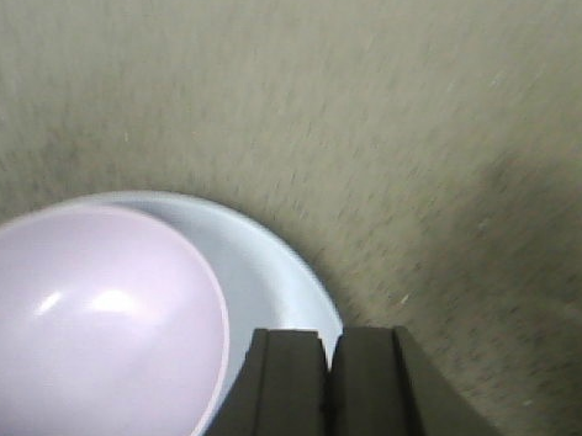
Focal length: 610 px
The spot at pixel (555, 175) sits 15.6 in from the camera.
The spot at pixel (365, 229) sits 14.5 in from the camera.
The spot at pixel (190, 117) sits 16.1 in from the camera.
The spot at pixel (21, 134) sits 15.6 in from the camera.
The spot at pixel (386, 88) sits 16.8 in from the camera.
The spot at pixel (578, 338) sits 13.4 in from the camera.
